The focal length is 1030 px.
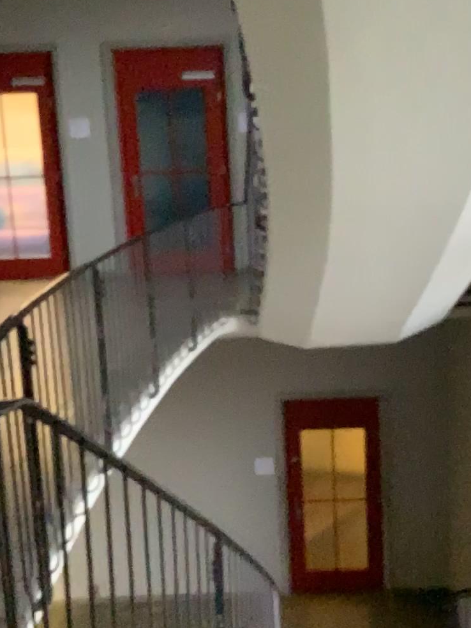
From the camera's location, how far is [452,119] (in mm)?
4844

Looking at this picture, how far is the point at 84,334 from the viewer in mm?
4691

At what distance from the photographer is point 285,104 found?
4.71 metres

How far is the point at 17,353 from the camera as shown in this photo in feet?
10.8
